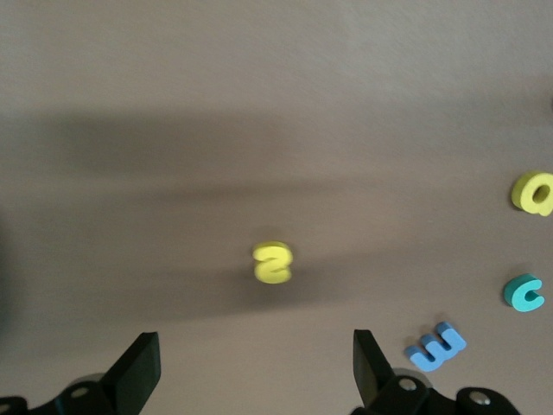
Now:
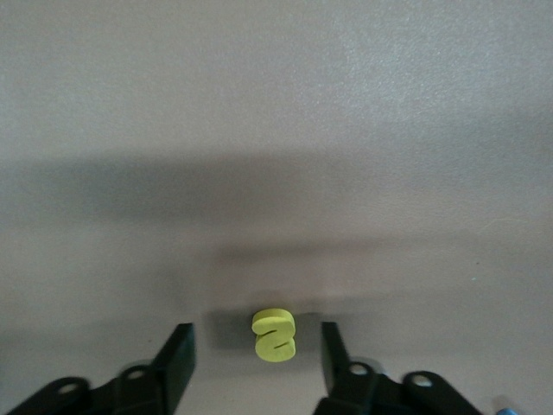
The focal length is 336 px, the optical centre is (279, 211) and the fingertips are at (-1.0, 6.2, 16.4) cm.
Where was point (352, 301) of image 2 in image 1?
[338, 237]
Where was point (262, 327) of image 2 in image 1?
[261, 255]
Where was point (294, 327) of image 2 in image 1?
[290, 255]
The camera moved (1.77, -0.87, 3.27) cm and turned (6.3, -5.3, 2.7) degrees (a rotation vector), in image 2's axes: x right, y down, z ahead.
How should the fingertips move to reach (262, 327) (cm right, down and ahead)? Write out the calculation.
Same point in image 1: (261, 255)
Lens distortion: small
Corrected for the turn = (261, 255) rotated by (-6.3, 5.3, -2.7) degrees = (295, 293)
Parallax in y = 293 - 327 = -34 px
Pixels from centre = 293 - 211 = 82 px
Depth = (focal length · move down - pixels from centre · move ahead) / parallax = (336 · (-0.87) - 82 · 3.27) / (-34) = (-292.32 - 268.14) / (-34) = -560.46 / (-34) = 16.5 cm
Right of the camera = (x - centre x) · depth / focal length = (262 - 279) · 16.5 / 336 = -0.8 cm
Down from the camera = (y - centre y) · depth / focal length = (327 - 211) · 16.5 / 336 = 5.7 cm
Offset = (right, down, depth) - fingertips = (-0.8, 5.7, 16.5) - (-1.0, 6.2, 16.4) = (0.2, -0.5, 0.1) cm
Between the fingers? yes
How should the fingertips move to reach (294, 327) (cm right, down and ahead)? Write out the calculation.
Same point in image 1: (290, 255)
Lens distortion: small
Corrected for the turn = (290, 255) rotated by (-6.3, 5.3, -2.7) degrees = (325, 292)
Parallax in y = 292 - 327 = -35 px
Pixels from centre = 292 - 211 = 81 px
Depth = (focal length · move down - pixels from centre · move ahead) / parallax = (336 · (-0.87) - 81 · 3.27) / (-35) = (-292.32 - 264.87) / (-35) = -557.19 / (-35) = 15.9 cm
Right of the camera = (x - centre x) · depth / focal length = (294 - 279) · 15.9 / 336 = 0.7 cm
Down from the camera = (y - centre y) · depth / focal length = (327 - 211) · 15.9 / 336 = 5.5 cm
Offset = (right, down, depth) - fingertips = (0.7, 5.5, 15.9) - (-1.0, 6.2, 16.4) = (1.7, -0.7, -0.5) cm
Between the fingers? yes
